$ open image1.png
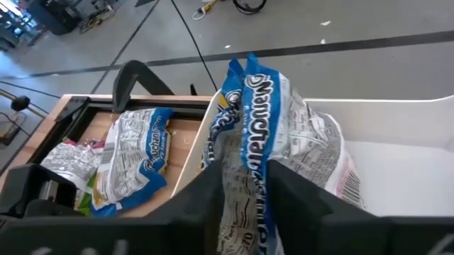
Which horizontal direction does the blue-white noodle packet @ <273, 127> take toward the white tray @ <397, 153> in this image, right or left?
Right.
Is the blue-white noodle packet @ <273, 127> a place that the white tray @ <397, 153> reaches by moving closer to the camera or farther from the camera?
Closer.
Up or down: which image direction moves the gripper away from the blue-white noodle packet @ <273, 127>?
Down.
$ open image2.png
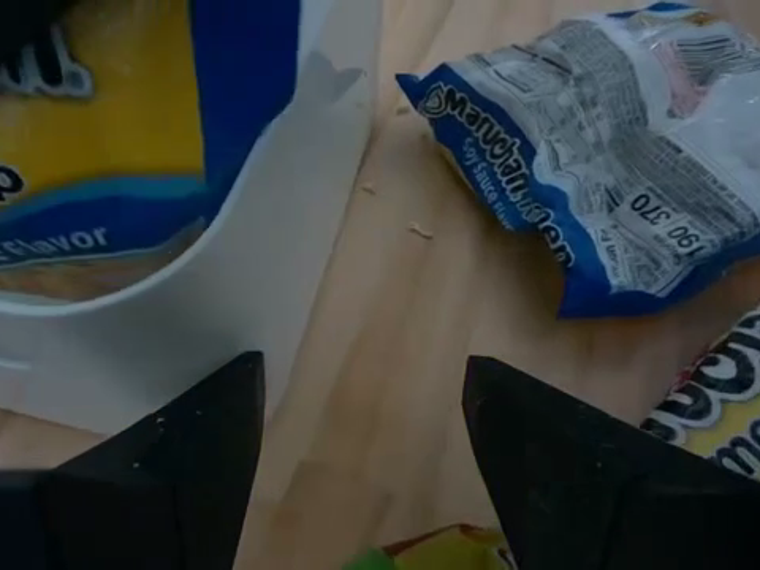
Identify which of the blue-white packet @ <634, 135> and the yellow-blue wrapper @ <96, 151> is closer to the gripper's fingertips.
The yellow-blue wrapper.
